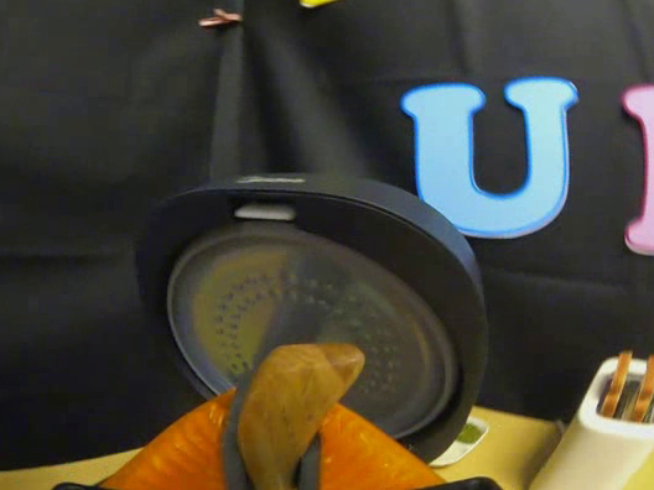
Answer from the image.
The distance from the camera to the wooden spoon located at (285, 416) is 4.0 inches.
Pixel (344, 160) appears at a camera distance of 31.2 inches.
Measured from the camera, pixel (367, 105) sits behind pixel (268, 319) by 20.6 inches.
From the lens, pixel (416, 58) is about 27.3 inches away.
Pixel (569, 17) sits 20.0 inches from the camera.
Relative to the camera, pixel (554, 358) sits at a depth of 23.5 inches.
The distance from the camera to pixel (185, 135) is 35.7 inches.
